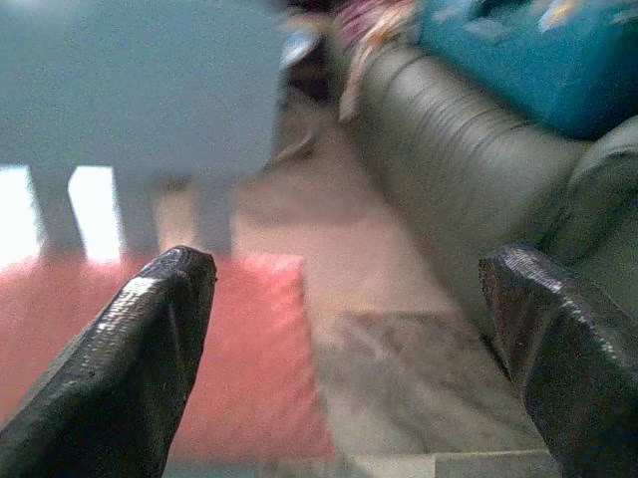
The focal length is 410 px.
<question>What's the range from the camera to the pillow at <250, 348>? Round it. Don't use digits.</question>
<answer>forty centimetres</answer>
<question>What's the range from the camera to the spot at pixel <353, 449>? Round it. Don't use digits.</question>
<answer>seventy centimetres</answer>
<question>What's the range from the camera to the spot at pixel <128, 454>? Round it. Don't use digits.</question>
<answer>six centimetres</answer>
